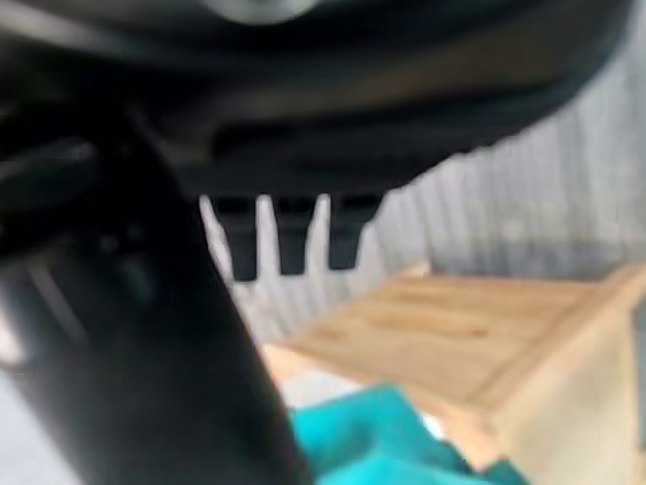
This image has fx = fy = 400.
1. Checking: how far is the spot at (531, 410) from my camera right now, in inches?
18
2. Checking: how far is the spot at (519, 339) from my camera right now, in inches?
22
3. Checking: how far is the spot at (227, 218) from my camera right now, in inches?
6
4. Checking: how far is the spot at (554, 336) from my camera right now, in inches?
21
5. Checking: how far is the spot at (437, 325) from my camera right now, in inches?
26
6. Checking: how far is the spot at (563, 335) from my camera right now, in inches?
21
